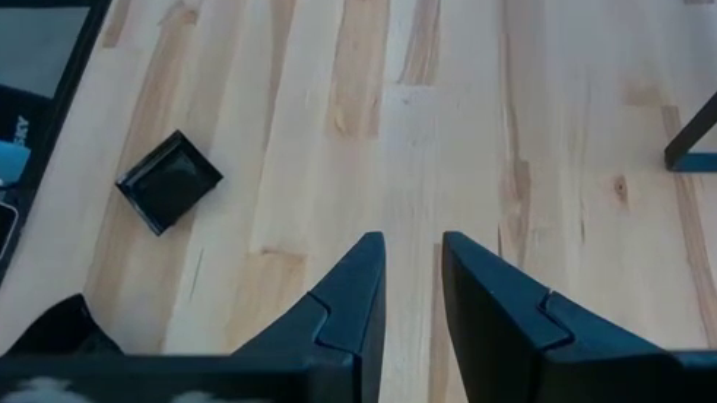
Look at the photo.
[request] Across, is the glossy black square mini plate near (165, 184) bigger than 3 cm? True or false?
[reply] true
[request] What's the range from the camera to the glossy black square mini plate near (165, 184)? Give it in centimeters. Leave out the unit.
[reply] 35.6
